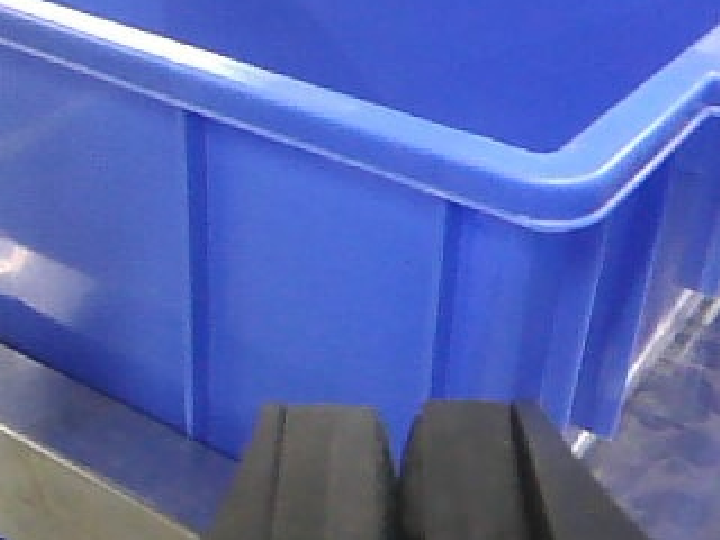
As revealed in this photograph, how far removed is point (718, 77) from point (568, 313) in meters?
0.10

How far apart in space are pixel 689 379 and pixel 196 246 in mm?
253

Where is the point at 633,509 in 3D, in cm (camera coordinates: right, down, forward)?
(10.6, 9.3, 43.8)

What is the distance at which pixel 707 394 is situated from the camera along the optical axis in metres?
0.51

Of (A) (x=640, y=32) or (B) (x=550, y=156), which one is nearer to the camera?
(B) (x=550, y=156)

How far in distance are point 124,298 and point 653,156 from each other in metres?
0.21

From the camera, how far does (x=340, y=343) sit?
0.38m

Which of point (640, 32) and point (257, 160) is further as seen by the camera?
point (640, 32)

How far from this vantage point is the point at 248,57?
764 mm

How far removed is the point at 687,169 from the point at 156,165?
208mm

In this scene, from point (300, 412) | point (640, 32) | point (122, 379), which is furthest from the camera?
point (640, 32)

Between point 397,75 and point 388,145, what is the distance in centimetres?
39.3

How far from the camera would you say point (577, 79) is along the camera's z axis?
0.63 m

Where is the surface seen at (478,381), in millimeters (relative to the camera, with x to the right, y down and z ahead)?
(37, 35, 349)

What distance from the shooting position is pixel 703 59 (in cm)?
38.4

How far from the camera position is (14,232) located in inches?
17.84

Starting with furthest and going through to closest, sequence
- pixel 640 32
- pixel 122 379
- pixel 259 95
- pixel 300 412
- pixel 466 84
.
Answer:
pixel 466 84 > pixel 640 32 > pixel 122 379 > pixel 259 95 > pixel 300 412

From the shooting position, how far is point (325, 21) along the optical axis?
71.8cm

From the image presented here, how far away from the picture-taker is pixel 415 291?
0.35 m

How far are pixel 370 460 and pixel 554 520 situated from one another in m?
0.02

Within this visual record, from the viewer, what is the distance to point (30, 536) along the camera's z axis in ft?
1.46

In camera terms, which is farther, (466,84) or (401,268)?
(466,84)

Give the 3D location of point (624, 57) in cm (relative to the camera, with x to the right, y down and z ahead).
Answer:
(14.8, -11.9, 61.2)
